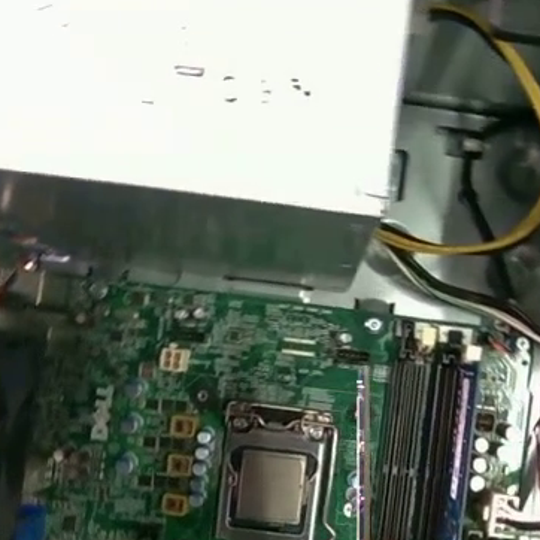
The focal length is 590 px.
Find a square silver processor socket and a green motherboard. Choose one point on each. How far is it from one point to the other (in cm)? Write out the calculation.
Square silver processor socket: at (272, 487), depth ≈ 27.5 cm
Green motherboard: at (140, 360), depth ≈ 28.0 cm
Difference across the image ≈ 8.6 cm
Depth difference = 28.0 − 27.5 = 0.5 cm
Straight-line distance = √(difference across the image² + depth difference²) = √(8.6² + 0.5²) = 8.6 cm
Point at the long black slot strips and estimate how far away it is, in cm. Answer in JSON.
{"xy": [413, 448], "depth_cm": 27.8}
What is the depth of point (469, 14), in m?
0.207
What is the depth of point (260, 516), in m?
0.274
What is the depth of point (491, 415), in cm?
28.0
